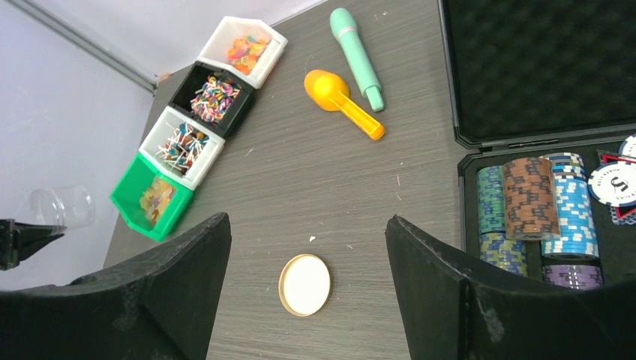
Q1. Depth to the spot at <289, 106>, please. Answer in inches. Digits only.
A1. 24.5

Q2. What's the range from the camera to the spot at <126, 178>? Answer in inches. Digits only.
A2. 27.9

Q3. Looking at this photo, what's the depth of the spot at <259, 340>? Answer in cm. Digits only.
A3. 47.4

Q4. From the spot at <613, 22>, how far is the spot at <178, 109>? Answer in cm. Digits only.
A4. 68.2

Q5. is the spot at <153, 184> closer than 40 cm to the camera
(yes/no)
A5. no

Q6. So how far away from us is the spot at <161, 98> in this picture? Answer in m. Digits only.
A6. 0.927

